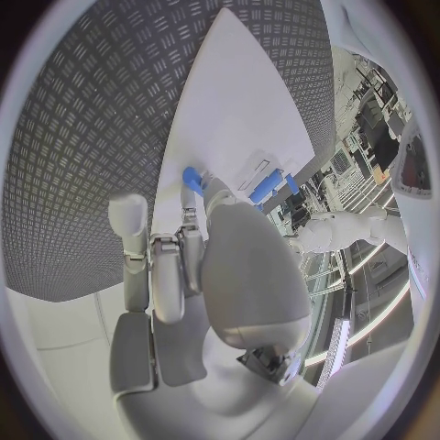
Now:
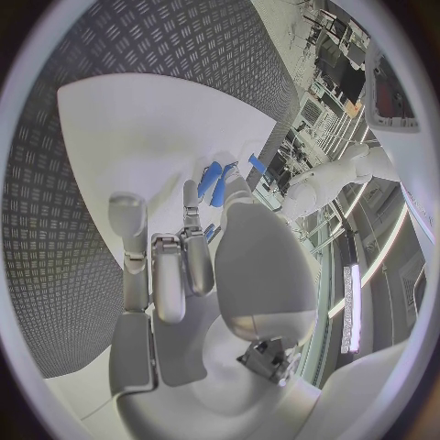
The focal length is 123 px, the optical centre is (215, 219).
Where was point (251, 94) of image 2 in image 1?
[309, 121]
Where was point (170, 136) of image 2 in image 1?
[257, 116]
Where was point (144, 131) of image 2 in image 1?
[247, 98]
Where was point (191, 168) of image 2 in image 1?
[253, 153]
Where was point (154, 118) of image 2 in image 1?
[256, 94]
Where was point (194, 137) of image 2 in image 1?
[268, 129]
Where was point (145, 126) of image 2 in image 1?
[249, 94]
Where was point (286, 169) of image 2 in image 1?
[304, 206]
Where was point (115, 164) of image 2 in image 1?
[217, 104]
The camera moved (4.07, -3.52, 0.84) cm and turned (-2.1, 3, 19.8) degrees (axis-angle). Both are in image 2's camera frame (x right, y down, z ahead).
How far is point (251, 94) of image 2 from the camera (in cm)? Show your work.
Match in image 1: (309, 121)
Lens distortion: too large to triangulate
Estimated depth ≈ 12.7 cm
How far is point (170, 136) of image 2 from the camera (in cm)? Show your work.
Match in image 1: (257, 116)
Lens distortion: too large to triangulate
Estimated depth ≈ 8.5 cm
